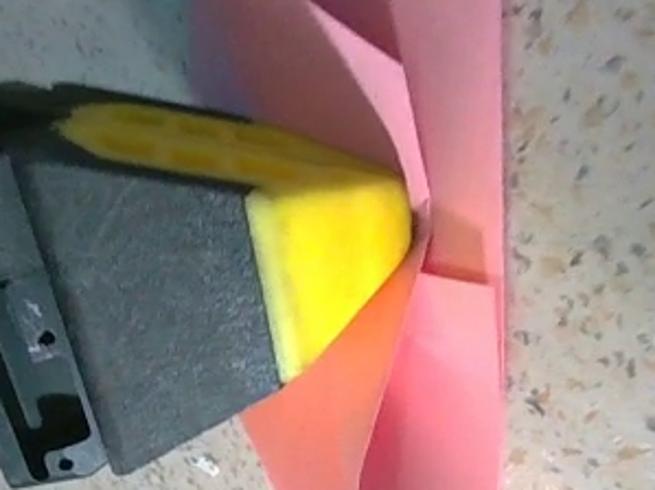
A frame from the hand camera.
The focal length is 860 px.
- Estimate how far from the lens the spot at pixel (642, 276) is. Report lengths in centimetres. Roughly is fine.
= 13
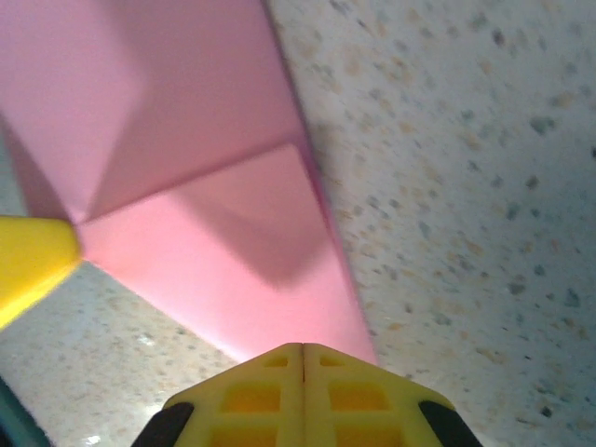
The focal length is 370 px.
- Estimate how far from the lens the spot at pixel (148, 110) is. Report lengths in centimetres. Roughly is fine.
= 12
